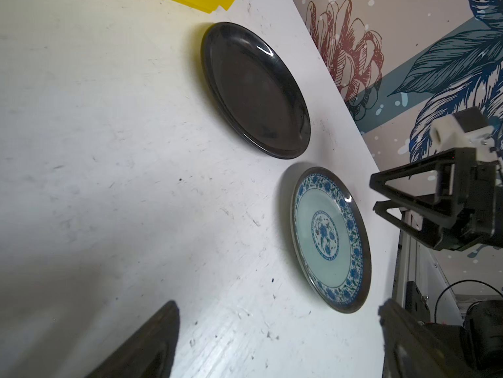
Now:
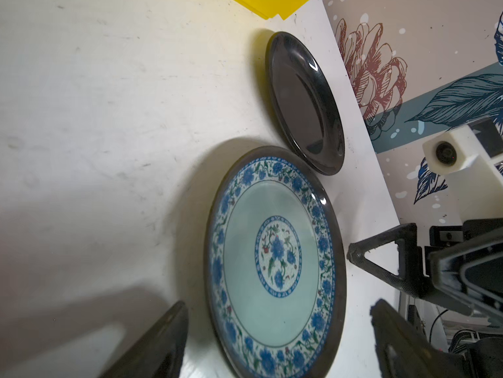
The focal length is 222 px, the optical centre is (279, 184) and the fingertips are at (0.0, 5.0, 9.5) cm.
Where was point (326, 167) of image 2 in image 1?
[287, 150]
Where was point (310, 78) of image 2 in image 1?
[265, 63]
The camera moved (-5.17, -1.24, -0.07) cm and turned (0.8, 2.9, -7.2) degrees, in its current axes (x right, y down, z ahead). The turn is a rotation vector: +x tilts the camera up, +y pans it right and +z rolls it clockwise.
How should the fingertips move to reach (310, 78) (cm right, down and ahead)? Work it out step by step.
Same point in image 1: (265, 63)
Lens distortion: small
Without the rotation = (265, 63) rotated by (-0.8, -2.9, 7.2) degrees = (269, 65)
Shift in x = 269 - 310 = -41 px
Pixels from centre = 269 - 279 = -10 px
Depth = (focal length * move right - pixels from centre * move ahead) / shift = (222 * (-5.17) - (-10) * (-0.07)) / (-41) = (-1147.74 - 0.7) / (-41) = -1148.44 / (-41) = 28.0 cm
Right of the camera ≈ 4.0 cm
Down from the camera ≈ -12.5 cm
From the fingertips = (right, down, depth) - fingertips = (4.0, -12.5, 28.0) - (0.0, 5.0, 9.5) = (4.0, -17.5, 18.5) cm
Between the fingers? no
